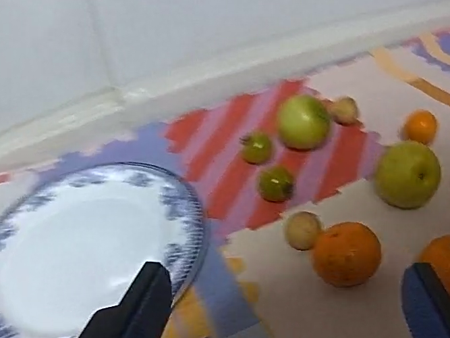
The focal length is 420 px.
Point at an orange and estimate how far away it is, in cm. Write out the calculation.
Pixel: (349, 249)
Edges: (315, 271), (377, 239)
Apparent size = √((377 − 315)² + (271 − 239)²) = 70 px
Real size ≈ 4.3 cm
Depth = focal length × real size ÷ apparent size = 420 × 4.3 ÷ 70 = 25.8 cm
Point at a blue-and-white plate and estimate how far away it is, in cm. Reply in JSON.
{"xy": [63, 255], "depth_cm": 29.5}
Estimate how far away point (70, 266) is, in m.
0.285
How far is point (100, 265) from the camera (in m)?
0.285
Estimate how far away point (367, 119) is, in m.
0.419
